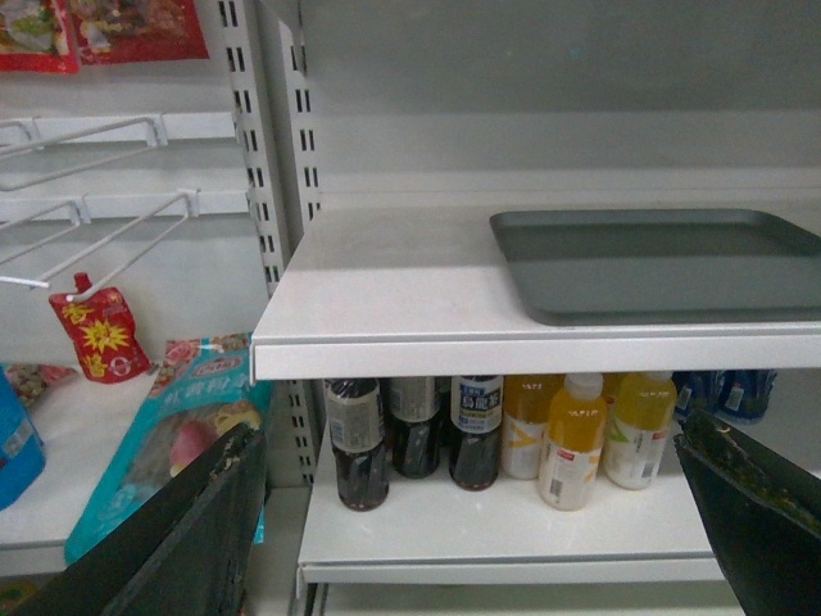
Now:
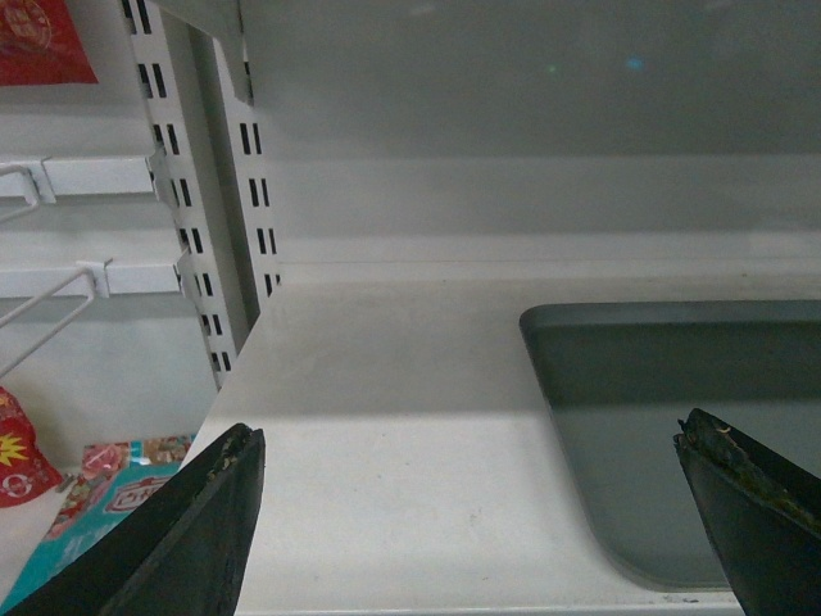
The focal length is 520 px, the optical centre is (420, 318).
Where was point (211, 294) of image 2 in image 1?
[267, 219]
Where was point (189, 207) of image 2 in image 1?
[255, 151]
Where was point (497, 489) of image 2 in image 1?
[469, 294]
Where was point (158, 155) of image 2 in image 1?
[237, 113]
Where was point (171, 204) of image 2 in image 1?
[243, 149]
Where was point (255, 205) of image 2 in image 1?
[304, 150]
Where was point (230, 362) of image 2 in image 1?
[278, 273]
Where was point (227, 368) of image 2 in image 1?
[276, 277]
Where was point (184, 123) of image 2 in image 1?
[255, 89]
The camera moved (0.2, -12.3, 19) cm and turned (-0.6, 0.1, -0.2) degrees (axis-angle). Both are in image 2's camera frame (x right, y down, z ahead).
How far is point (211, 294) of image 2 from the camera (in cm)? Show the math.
Match in image 1: (267, 219)
Lens distortion: small
With the camera's turn undone = (267, 219) rotated by (0.6, -0.1, 0.2) degrees = (266, 213)
Parallax in y = 213 - 294 = -81 px
Pixels from centre = 213 - 318 = -105 px
Depth = (focal length × move down - pixels from centre × move ahead) / parallax = (520 × (-12.3) - (-105) × 19) / (-81) = (-6396 - (-1995)) / (-81) = -4401 / (-81) = 54.3 cm
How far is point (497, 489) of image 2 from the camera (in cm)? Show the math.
Match in image 1: (469, 294)
Lens distortion: small
With the camera's turn undone = (469, 294) rotated by (0.6, -0.1, 0.2) degrees = (468, 289)
Parallax in y = 289 - 489 = -200 px
Pixels from centre = 289 - 318 = -29 px
Depth = (focal length × move down - pixels from centre × move ahead) / parallax = (520 × (-12.3) - (-29) × 19) / (-200) = (-6396 - (-551)) / (-200) = -5845 / (-200) = 29.2 cm
